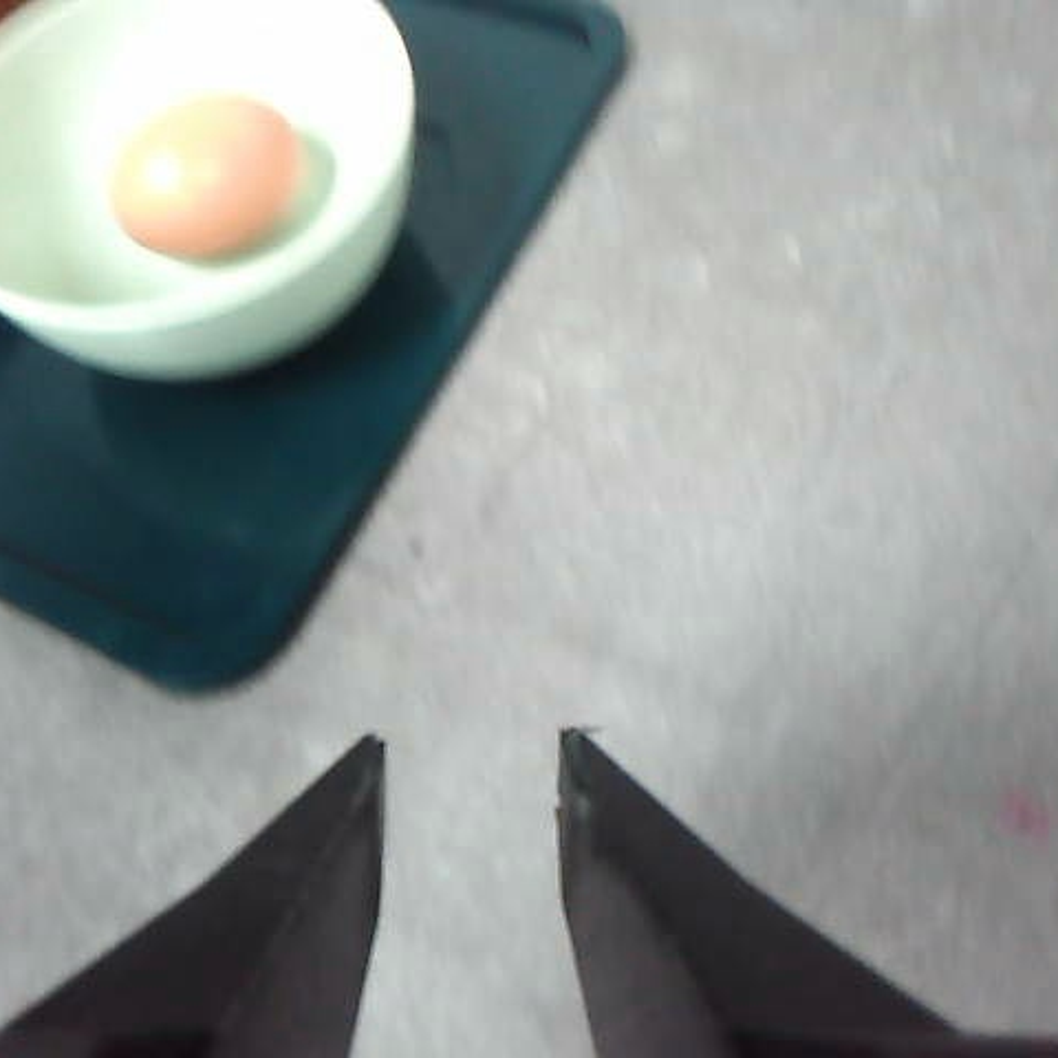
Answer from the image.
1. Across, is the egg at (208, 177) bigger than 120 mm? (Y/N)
N.
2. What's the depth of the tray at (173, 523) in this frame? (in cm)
About 27.8 cm from the camera.
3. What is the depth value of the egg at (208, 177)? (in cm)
28.3 cm from the camera.
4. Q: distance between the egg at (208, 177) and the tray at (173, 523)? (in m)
About 0.098 m.
